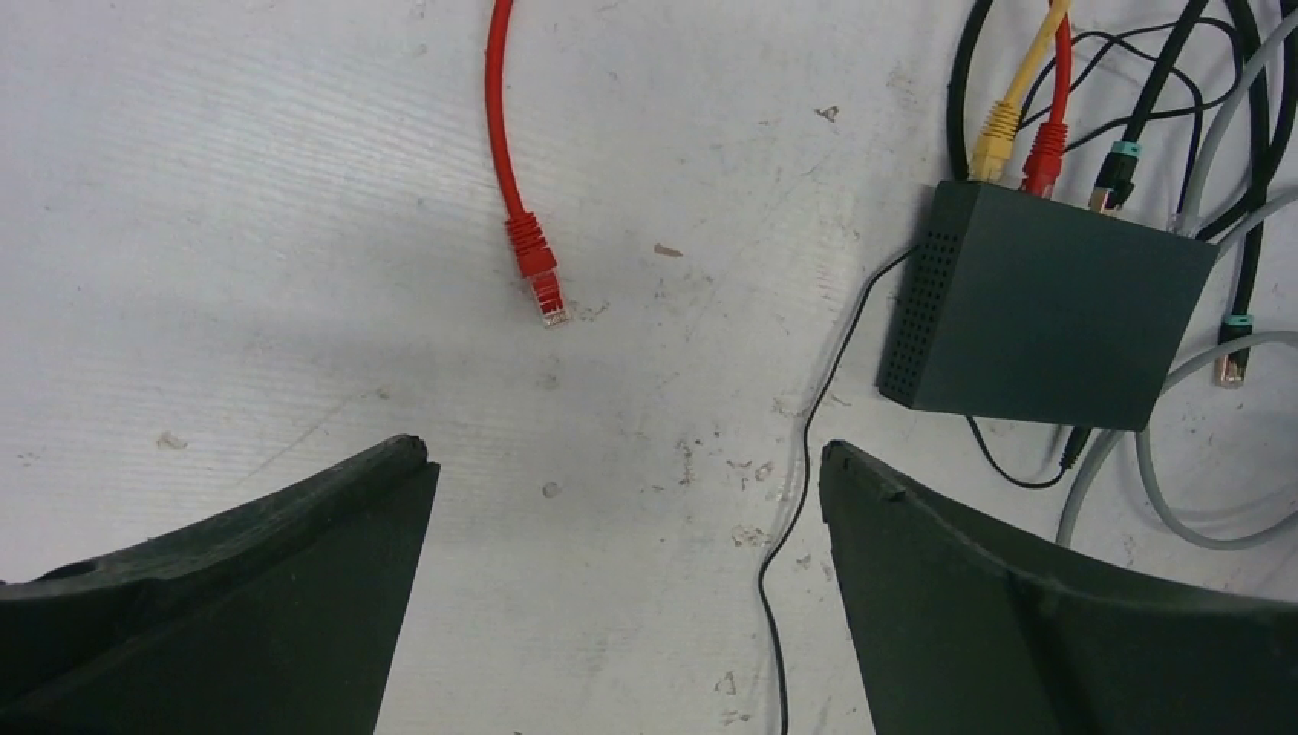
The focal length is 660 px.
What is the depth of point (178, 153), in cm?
21.3
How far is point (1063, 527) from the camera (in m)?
0.378
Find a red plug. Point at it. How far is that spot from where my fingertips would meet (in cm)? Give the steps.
Where the fingertips would meet: at (622, 451), depth ≈ 14.9 cm
Red plug: at (1043, 167), depth ≈ 28.6 cm
Ahead = object depth - fingertip depth = 28.6 - 14.9 = 13.7 cm
Right of the fingertips ≈ 17.9 cm
Down from the fingertips ≈ -10.8 cm
Distance = √(ahead² + right² + down²) = √(13.7² + 17.9² + (-10.8)²) = 25.0 cm
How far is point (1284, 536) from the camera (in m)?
0.453
